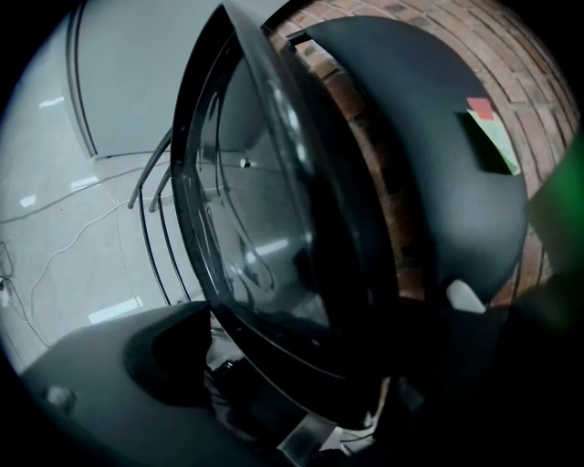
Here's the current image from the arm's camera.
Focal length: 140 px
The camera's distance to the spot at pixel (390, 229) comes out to 7.5 in.
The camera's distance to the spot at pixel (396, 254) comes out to 7.5 in.
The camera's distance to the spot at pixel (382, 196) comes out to 7.4 in.
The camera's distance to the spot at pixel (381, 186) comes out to 7.3 in.
